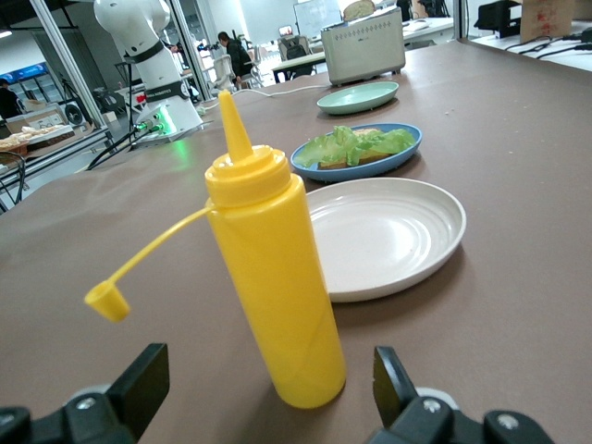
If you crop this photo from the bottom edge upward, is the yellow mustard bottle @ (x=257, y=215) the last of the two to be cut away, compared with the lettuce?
no

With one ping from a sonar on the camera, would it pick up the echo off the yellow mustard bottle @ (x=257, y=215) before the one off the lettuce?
yes

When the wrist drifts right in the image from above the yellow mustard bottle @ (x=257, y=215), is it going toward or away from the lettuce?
toward

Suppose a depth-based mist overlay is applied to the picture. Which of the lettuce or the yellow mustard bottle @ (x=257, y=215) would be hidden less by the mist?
the yellow mustard bottle

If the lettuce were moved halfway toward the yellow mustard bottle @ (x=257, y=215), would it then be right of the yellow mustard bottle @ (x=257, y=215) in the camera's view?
yes

